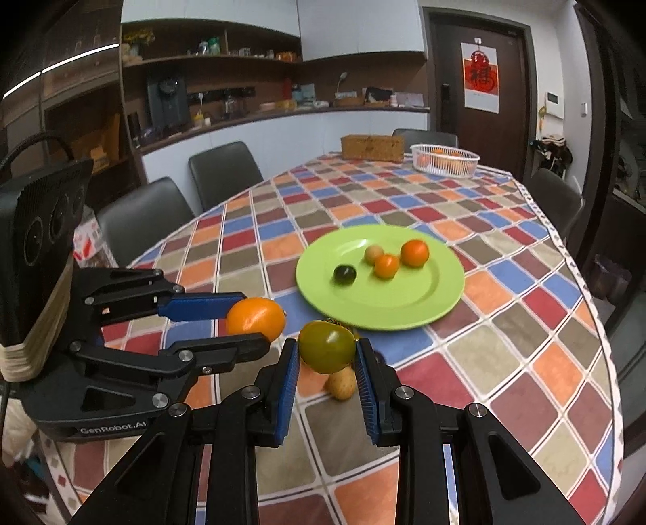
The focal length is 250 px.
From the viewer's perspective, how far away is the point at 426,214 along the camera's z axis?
473 mm

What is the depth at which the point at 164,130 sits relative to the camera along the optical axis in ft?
3.356

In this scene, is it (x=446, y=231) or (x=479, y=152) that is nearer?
(x=446, y=231)

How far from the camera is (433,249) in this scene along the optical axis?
0.339m

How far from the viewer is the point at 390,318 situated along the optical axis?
0.246 metres

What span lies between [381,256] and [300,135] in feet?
5.614

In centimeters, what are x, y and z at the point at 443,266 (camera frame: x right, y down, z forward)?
(15.6, -1.6, 30.6)

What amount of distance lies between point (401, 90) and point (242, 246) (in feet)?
6.829

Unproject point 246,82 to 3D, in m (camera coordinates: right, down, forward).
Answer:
(-0.639, -1.566, 1.459)

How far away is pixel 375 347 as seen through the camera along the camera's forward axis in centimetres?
23.8

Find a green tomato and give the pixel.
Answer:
(327, 346)

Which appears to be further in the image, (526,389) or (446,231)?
(446,231)

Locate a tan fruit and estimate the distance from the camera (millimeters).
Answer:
(342, 386), 187 millimeters

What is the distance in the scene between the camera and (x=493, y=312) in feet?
0.829

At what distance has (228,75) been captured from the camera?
1283 millimetres

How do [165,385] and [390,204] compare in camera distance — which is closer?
[165,385]

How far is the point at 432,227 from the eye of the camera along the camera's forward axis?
42.4 cm

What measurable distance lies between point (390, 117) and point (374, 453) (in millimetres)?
2052

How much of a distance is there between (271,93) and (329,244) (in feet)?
7.103
